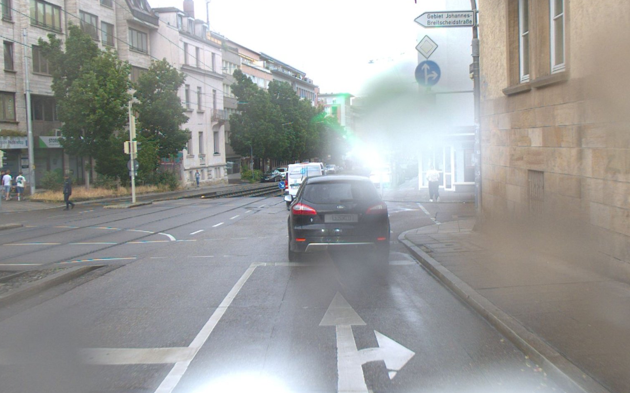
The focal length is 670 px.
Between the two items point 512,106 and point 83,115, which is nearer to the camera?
point 512,106

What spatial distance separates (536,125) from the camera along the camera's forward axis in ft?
36.9

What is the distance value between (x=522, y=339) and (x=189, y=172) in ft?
197

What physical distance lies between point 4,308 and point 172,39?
5730 cm

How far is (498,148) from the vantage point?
542 inches

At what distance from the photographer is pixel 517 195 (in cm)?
1241

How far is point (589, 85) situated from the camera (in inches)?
353

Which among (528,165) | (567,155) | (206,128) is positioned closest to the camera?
(567,155)

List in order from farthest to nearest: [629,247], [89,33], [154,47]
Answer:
[154,47] > [89,33] > [629,247]

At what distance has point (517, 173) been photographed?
1238cm

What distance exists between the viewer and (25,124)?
150ft

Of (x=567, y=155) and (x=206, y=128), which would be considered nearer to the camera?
(x=567, y=155)

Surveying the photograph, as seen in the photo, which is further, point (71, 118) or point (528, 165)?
point (71, 118)

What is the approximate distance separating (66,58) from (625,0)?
42219mm

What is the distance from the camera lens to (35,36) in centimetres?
4614

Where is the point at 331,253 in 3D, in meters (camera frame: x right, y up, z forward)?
(0.27, -0.90, 11.00)

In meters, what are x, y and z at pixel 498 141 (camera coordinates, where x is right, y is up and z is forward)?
(3.80, 1.09, 13.74)

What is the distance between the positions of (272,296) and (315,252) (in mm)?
2512

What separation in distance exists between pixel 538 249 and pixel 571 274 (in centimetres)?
263

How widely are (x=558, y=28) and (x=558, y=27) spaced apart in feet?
0.12

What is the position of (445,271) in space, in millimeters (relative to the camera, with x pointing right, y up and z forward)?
(1888, -1039, 9686)

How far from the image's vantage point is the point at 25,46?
45629 mm

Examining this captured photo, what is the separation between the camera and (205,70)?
68.8 m
